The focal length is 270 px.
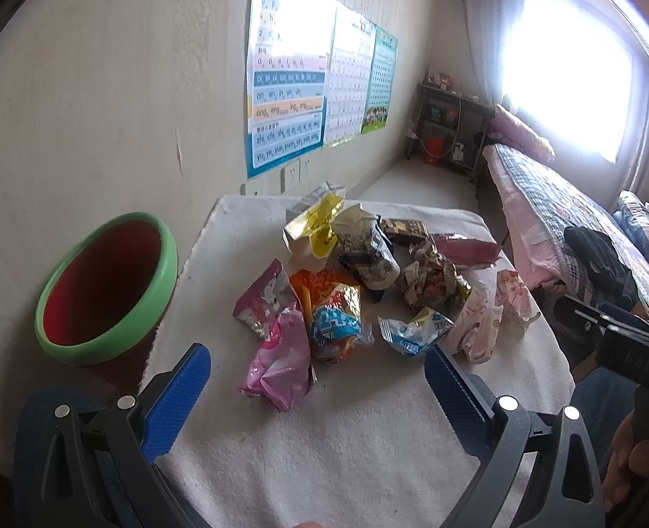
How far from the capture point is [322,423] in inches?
7.86

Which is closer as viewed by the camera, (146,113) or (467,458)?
(467,458)

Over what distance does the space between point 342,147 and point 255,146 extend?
570 mm

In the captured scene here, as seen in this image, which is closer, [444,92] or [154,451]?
[154,451]

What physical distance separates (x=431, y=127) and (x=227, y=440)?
258.5 cm

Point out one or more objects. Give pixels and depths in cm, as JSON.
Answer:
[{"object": "green-rimmed bin", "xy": [102, 284], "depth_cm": 34.4}]

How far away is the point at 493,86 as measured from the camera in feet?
5.34

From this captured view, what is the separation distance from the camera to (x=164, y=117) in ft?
1.20

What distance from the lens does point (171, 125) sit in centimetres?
38.9

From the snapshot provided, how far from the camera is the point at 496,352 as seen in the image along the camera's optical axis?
0.870ft

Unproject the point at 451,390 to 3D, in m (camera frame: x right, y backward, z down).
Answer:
(0.046, -0.081, 0.045)

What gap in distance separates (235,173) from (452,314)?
1.861 feet

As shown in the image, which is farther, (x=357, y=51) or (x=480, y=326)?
(x=357, y=51)

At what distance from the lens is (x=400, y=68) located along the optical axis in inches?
50.89

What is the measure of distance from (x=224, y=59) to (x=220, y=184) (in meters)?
0.30

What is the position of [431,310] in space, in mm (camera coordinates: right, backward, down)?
(115, -267, 50)

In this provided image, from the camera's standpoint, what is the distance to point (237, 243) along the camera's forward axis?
0.36m

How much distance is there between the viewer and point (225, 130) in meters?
0.52
